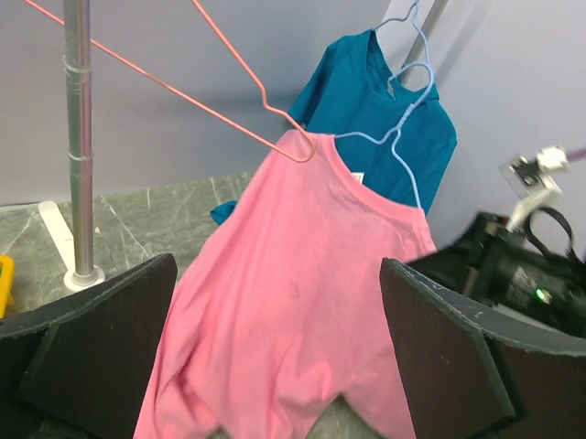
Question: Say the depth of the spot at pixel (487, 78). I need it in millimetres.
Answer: ~667 millimetres

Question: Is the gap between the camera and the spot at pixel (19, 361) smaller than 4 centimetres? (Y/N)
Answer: N

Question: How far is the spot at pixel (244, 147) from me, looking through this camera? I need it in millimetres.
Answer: ~856 millimetres

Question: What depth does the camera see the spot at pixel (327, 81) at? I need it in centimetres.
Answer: ~76.5 centimetres

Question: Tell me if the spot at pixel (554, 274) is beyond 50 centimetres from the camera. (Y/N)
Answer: N

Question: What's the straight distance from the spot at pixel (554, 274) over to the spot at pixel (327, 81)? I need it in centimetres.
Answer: ~60.4 centimetres

